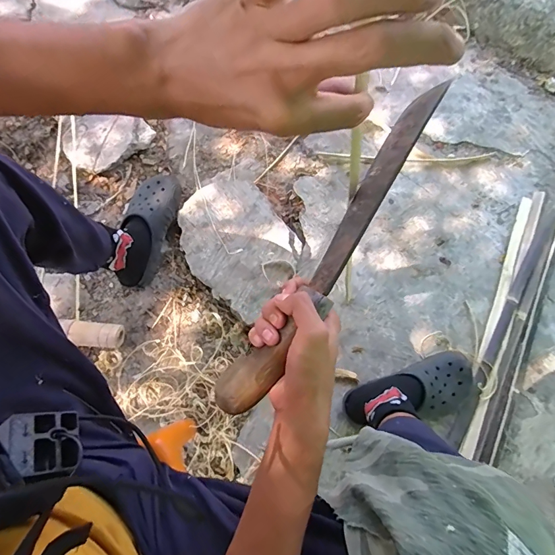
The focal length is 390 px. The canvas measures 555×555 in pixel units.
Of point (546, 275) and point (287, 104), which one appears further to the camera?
point (546, 275)

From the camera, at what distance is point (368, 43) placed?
166mm

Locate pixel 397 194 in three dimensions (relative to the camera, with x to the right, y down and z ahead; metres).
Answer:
(0.319, -0.222, 1.034)

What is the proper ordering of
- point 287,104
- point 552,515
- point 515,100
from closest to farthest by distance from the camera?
point 287,104
point 552,515
point 515,100

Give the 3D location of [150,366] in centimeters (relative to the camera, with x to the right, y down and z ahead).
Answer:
(-28.7, 20.1, 87.8)

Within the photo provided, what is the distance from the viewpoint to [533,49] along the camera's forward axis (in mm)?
1186

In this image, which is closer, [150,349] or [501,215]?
[150,349]

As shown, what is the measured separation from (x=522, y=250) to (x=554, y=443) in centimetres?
45.5

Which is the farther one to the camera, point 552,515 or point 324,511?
point 552,515

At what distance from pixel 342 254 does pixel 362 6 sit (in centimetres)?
23.6

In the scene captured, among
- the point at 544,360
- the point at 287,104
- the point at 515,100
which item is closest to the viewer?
the point at 287,104

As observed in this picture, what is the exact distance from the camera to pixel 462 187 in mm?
1064

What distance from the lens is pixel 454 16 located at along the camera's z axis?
1.25 m

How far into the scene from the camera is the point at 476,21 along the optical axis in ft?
4.01

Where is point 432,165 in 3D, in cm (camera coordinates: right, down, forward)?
(42.9, -30.8, 107.0)

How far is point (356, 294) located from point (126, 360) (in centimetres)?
54.9

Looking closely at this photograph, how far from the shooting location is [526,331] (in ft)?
2.95

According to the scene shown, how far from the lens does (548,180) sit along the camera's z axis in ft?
3.51

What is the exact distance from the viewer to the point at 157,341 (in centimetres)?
89.1

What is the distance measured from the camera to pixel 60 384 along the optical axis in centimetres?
51.5

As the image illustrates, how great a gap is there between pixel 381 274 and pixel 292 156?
1.349 ft

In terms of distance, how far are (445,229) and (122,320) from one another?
838mm
